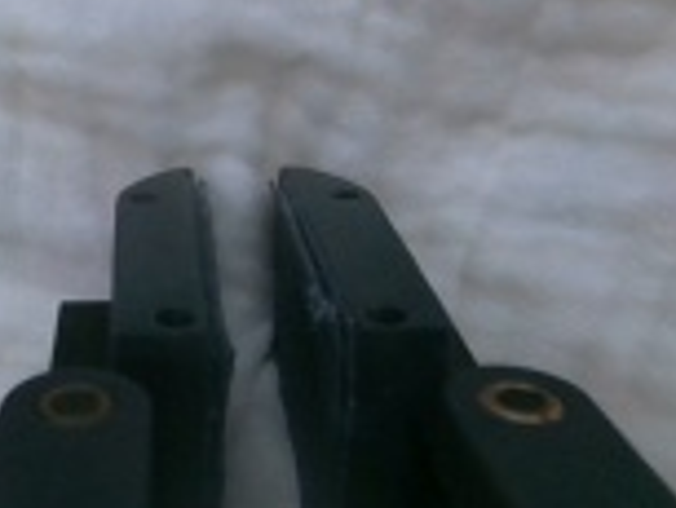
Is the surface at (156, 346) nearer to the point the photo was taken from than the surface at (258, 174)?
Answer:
Yes
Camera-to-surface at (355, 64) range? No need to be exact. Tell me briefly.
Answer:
About 12 cm from the camera.
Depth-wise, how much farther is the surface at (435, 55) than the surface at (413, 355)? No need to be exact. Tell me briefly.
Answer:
Looks like 4 cm.
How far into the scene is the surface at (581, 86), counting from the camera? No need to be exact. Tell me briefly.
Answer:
Depth: 12 cm.
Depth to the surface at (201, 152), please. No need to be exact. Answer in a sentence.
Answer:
It's roughly 11 cm from the lens.
